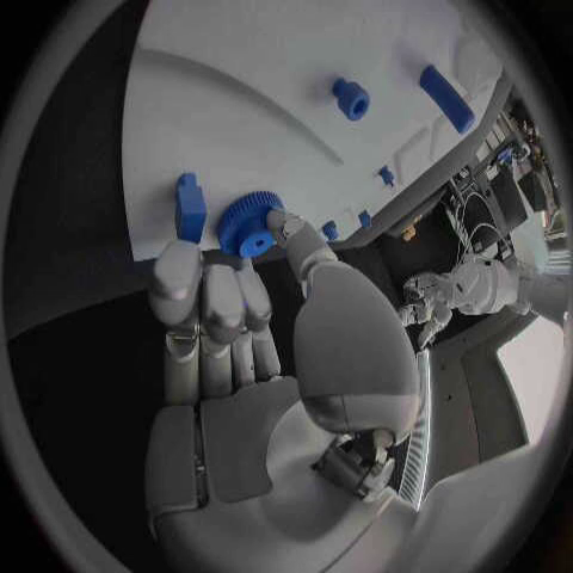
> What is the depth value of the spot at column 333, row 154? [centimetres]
10.9 cm
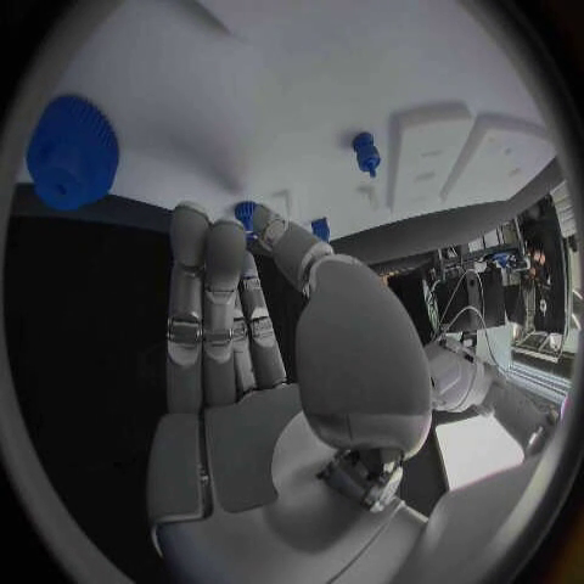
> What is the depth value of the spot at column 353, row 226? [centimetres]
20.9 cm
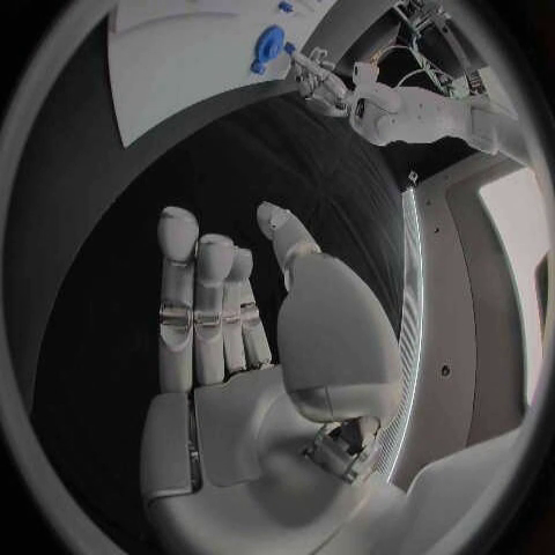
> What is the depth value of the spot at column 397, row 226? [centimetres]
165.3 cm
